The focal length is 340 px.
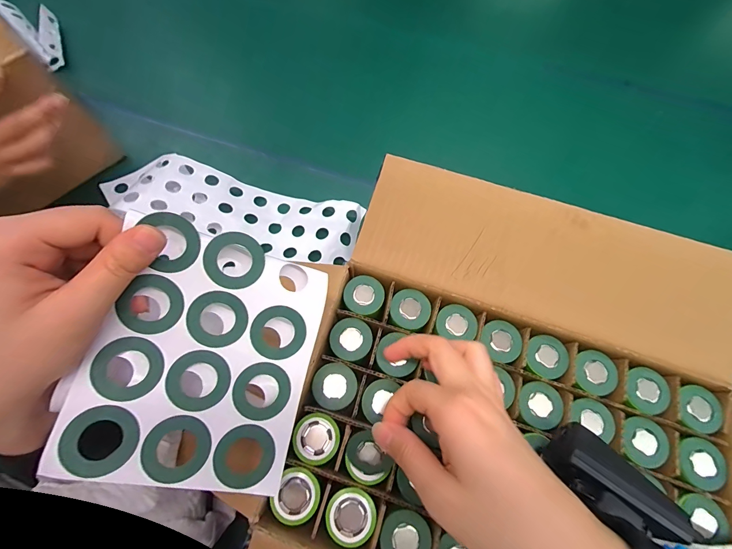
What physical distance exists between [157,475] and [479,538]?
0.157 metres

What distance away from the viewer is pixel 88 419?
0.541 feet

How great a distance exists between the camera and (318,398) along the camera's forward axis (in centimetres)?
24.4

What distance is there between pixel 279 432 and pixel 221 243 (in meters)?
0.111

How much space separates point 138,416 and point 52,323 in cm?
5.9

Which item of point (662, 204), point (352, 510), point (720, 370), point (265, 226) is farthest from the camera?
point (662, 204)

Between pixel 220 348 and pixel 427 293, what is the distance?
0.157 metres

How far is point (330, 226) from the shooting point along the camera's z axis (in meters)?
0.447

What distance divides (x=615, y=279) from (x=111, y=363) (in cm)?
33.5

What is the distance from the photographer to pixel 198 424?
181 mm

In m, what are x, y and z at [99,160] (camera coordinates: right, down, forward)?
(-0.394, -0.169, 0.505)

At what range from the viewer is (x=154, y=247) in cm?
17.0

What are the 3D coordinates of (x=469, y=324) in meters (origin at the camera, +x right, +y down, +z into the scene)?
(0.082, 0.039, 0.269)

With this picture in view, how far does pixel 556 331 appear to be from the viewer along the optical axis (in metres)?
0.260

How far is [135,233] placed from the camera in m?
0.162

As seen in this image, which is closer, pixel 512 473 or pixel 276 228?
pixel 512 473

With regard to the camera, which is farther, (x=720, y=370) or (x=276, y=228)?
(x=276, y=228)

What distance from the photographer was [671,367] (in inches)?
9.94

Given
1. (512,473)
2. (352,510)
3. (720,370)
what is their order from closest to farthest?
(512,473) → (352,510) → (720,370)

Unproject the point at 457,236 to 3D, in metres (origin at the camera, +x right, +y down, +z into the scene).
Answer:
(0.073, -0.030, 0.275)

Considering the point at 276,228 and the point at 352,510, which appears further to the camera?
the point at 276,228

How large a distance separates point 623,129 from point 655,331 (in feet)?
1.666

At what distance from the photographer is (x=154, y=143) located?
49.1 cm
